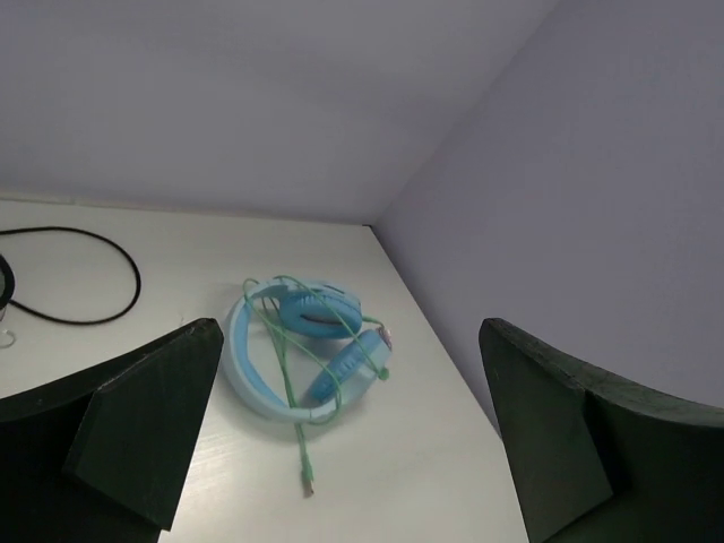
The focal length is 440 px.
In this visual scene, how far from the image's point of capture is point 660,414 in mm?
67

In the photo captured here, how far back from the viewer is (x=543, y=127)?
0.692m

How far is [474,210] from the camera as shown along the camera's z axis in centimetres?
78.1

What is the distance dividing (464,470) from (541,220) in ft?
1.306

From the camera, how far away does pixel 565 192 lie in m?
0.672

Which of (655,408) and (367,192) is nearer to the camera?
(655,408)

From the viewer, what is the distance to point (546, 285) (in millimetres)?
694

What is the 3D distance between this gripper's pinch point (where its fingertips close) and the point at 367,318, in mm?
558

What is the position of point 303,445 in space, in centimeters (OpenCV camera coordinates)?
(-7.2, 19.5, 51.3)

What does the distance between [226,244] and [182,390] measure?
56.5cm

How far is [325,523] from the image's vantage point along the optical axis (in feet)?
1.549

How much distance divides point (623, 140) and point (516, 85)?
20.1cm

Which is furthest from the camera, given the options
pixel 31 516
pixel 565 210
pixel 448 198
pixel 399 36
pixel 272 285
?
pixel 448 198

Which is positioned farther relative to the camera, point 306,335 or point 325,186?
point 325,186

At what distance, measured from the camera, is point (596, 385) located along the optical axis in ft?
0.281

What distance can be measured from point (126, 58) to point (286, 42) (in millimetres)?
180

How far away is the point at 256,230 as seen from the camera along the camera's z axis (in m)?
0.719

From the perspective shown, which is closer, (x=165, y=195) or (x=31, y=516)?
(x=31, y=516)

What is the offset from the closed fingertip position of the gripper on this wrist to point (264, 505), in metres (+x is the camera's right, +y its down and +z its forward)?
(-0.097, 0.216, 0.299)

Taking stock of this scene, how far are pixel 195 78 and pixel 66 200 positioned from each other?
0.226m

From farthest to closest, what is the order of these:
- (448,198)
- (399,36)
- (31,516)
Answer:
(448,198)
(399,36)
(31,516)

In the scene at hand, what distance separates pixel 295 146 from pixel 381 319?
0.313 m

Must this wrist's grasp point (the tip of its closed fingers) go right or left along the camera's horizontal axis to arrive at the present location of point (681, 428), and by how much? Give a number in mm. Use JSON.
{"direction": "right", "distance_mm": 47}

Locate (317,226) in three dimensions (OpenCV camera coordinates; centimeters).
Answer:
(-8.9, -9.5, 82.3)

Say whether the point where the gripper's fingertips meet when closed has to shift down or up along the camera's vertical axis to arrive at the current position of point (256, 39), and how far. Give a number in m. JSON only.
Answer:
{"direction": "up", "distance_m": 0.294}

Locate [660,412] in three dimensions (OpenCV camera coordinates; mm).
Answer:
(46, 21, 68)

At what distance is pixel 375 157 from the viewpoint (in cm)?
77.6
